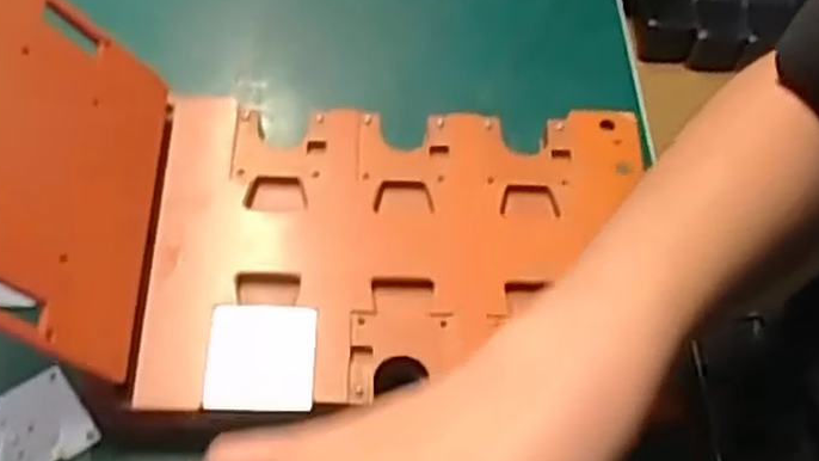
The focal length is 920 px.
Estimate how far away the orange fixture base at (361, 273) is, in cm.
43.5
